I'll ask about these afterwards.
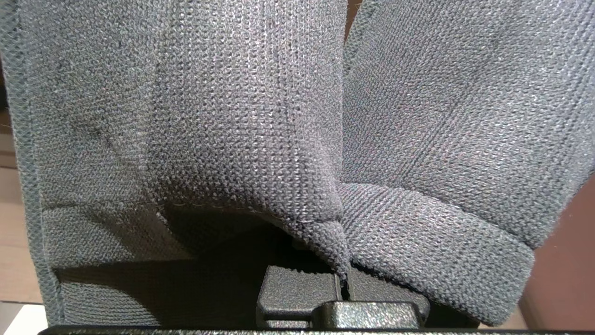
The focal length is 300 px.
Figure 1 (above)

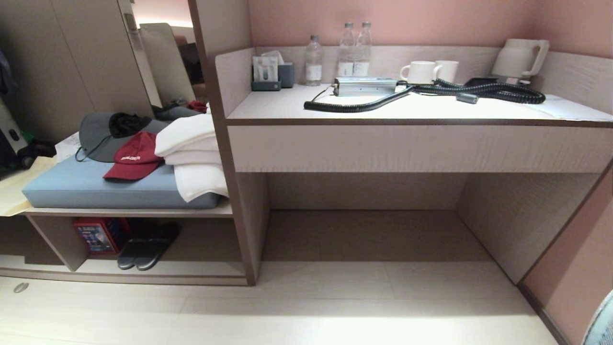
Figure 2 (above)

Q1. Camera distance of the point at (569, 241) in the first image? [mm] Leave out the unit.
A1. 663

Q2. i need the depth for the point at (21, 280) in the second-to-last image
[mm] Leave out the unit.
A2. 703

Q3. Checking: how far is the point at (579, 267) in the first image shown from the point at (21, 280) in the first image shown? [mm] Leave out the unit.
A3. 1258

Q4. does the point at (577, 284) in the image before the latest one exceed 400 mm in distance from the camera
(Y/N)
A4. Y

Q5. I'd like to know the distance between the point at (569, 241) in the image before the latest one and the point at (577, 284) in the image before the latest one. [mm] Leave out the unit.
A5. 88

